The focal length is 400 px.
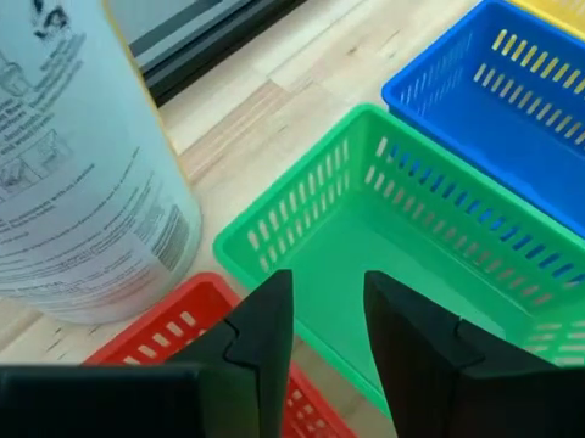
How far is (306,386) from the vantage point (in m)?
0.144

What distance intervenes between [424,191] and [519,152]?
9.4 centimetres

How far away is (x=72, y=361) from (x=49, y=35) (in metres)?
0.170

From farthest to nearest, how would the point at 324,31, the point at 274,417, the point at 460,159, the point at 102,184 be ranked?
the point at 324,31, the point at 460,159, the point at 102,184, the point at 274,417

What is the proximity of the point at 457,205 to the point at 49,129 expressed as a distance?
0.585 feet

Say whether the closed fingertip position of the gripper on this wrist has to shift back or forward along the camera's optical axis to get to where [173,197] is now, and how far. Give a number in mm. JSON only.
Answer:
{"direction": "forward", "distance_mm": 71}

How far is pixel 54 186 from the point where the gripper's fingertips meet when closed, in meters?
0.084

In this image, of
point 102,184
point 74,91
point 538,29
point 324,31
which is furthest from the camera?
point 324,31

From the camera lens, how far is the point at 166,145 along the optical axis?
0.171 meters

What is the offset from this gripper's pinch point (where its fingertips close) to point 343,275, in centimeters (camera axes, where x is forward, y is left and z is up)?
(11.0, -1.7, -1.2)

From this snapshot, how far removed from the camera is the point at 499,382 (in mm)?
47

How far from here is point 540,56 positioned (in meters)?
0.238

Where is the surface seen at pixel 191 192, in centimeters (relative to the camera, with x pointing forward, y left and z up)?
(21.5, 5.4, 1.4)

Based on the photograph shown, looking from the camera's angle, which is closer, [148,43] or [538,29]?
[538,29]

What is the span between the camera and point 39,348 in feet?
0.670

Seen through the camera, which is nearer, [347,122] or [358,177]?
[347,122]

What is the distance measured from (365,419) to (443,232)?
0.350ft

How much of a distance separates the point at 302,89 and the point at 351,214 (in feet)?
0.344

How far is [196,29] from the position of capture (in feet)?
0.922

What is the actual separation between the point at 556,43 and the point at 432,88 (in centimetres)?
7.2

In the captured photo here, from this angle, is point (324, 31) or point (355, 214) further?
point (324, 31)

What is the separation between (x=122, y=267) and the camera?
16.3 cm

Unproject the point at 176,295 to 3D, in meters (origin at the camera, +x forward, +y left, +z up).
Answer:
(0.162, 0.048, -0.031)

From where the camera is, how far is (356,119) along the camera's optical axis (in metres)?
0.199

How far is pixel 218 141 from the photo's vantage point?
0.263 metres

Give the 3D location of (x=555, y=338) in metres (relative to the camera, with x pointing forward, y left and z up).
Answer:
(0.181, -0.122, -0.056)

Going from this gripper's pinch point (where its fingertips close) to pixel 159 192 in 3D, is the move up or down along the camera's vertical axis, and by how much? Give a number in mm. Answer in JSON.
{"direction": "up", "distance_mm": 31}
